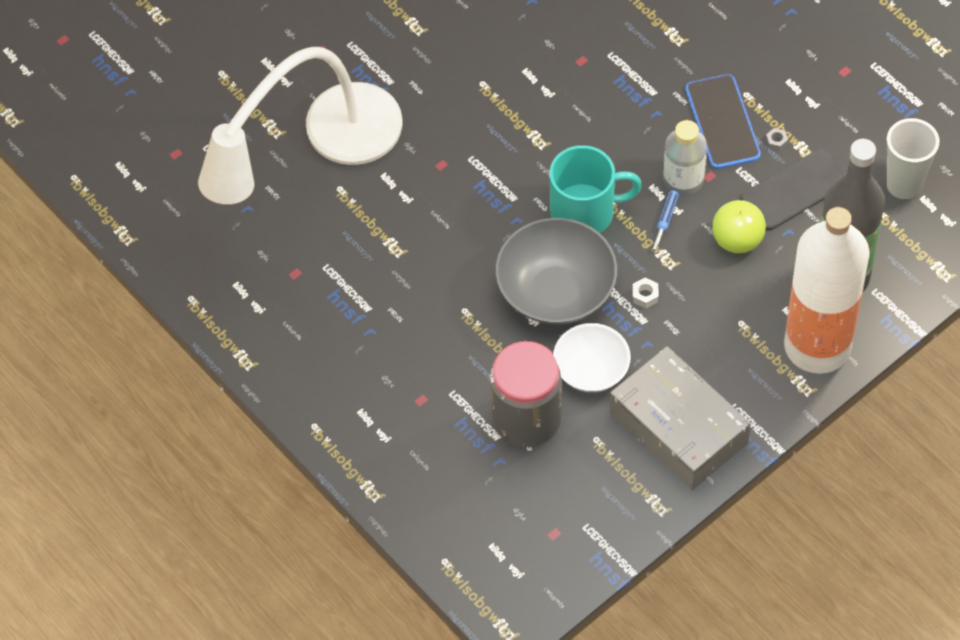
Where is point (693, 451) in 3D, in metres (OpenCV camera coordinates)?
(0.269, 0.166, 3.540)

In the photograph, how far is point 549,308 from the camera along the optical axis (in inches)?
146.03

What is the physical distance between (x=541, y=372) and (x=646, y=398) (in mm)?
153

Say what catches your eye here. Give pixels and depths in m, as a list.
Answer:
- mug [586, 187]: 3.803 m
- bowl [592, 357]: 3.671 m

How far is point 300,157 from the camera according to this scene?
384.3 cm

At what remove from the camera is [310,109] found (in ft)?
12.677

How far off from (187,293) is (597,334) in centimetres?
55.0

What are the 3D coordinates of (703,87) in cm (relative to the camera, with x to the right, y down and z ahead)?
(30.9, -32.1, 387.5)

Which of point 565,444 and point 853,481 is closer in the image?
point 565,444

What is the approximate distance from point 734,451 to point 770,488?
0.837 metres

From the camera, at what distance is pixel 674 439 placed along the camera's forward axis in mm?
3549

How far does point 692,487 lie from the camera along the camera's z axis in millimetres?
3566

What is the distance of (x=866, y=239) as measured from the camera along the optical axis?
11.771 ft

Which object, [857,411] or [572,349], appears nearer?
[572,349]

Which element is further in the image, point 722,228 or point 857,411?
point 857,411

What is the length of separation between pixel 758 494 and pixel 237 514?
0.819 metres

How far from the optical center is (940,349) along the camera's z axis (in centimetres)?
452.7

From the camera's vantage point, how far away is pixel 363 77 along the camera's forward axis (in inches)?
153.83
